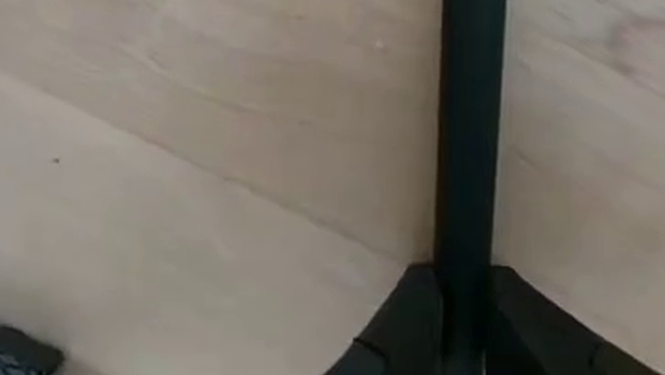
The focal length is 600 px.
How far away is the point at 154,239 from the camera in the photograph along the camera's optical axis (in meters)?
0.097

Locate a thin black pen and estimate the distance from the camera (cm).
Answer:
(475,56), 8.3 cm

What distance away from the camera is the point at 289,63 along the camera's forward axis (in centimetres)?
8.7

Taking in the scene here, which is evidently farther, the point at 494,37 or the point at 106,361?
the point at 106,361

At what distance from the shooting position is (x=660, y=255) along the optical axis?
8.8 centimetres

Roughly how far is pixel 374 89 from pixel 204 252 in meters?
0.037

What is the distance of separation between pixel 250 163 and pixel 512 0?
45 millimetres

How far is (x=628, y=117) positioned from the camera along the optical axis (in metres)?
0.083

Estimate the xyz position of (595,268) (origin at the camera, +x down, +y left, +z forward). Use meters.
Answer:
(0.013, -0.042, 0.090)

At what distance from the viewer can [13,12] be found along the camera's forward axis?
89 mm

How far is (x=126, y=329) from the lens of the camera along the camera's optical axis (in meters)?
0.102

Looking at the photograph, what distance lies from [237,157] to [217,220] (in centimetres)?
1.1

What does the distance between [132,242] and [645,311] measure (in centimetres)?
8.2

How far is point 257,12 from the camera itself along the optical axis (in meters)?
0.085

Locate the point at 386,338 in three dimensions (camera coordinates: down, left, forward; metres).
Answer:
(0.019, -0.007, 0.075)

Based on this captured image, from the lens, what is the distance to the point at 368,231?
0.094 meters
